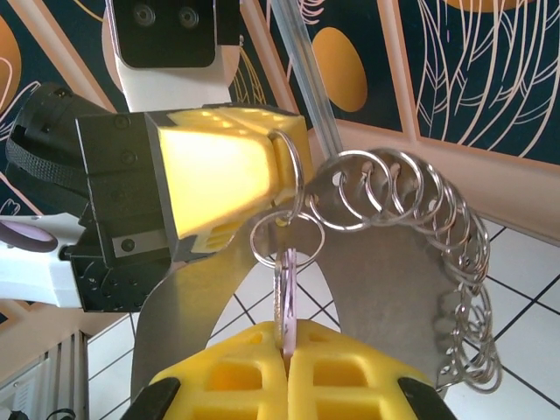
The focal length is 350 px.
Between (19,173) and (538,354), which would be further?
(538,354)

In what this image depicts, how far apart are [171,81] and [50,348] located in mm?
801

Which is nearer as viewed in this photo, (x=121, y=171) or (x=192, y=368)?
(x=192, y=368)

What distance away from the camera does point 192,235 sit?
0.104 m

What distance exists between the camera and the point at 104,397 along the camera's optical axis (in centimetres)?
57.2

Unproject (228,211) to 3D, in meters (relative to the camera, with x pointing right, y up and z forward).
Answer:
(-0.014, 0.001, 0.096)

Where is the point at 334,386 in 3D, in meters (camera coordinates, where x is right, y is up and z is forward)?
(0.011, -0.035, 0.070)

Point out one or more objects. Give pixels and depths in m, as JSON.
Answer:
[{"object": "white tiled bench", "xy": [524, 262], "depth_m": 0.478}]

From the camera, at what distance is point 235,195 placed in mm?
94

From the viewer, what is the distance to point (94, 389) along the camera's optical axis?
1.948ft

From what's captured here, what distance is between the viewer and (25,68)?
0.557 metres

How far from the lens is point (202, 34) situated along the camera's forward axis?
15.2cm

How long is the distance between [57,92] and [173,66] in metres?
0.103

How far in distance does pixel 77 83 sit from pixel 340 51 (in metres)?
0.486

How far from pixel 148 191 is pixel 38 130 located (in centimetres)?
9.5

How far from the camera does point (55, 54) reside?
1.864ft

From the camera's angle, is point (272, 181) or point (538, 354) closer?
point (272, 181)

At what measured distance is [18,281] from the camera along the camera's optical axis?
24.1 centimetres
